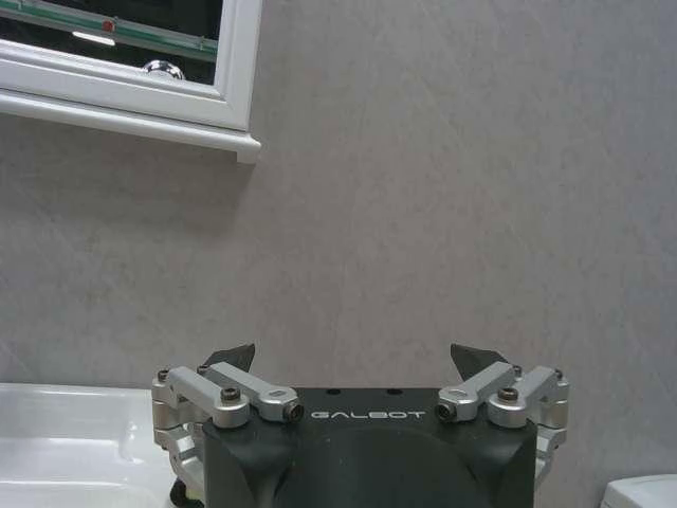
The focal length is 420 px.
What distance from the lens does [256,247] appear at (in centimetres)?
63.3

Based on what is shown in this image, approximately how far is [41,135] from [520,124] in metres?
0.711

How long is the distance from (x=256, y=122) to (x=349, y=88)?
0.149 m

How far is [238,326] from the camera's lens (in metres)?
0.645

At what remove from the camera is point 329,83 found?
613 mm

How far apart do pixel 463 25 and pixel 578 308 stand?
517 millimetres

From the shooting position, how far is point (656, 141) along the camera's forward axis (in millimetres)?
705

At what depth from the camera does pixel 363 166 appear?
64.3cm

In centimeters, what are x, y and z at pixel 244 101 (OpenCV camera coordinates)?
(-10.8, -19.3, 50.8)

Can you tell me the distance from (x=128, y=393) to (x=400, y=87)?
2.003 feet

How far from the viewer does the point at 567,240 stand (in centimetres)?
71.0

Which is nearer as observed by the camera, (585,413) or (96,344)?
(96,344)

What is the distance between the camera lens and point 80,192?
569 millimetres

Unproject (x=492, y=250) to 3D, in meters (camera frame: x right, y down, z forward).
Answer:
(0.271, -0.012, 0.696)

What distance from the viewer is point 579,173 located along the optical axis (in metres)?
0.693

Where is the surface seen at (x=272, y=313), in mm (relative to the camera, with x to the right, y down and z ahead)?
(-95, 90, 653)

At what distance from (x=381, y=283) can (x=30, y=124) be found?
0.549 metres

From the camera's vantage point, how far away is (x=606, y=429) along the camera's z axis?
767 millimetres

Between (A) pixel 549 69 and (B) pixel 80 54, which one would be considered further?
(A) pixel 549 69

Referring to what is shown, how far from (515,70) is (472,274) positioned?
33.6cm

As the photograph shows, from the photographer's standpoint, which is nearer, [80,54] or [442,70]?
[80,54]
